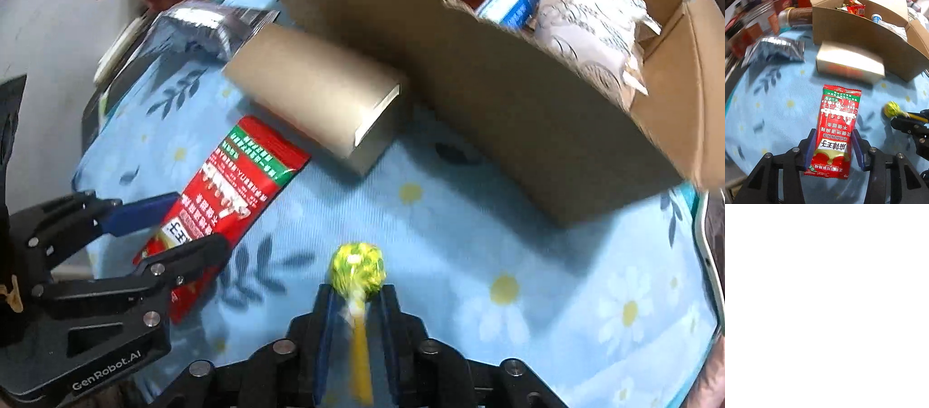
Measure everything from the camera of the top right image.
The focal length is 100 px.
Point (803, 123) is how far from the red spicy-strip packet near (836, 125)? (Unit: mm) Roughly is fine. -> Around 44 mm
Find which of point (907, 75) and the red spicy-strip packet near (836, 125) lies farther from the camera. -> Point (907, 75)
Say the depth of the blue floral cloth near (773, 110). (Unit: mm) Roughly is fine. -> Around 128 mm
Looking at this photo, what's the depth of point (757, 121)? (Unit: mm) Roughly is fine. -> Around 120 mm
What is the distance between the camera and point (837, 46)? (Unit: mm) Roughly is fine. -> Around 123 mm
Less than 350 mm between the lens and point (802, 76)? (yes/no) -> Yes
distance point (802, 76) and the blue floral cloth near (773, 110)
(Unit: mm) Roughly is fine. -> Around 68 mm
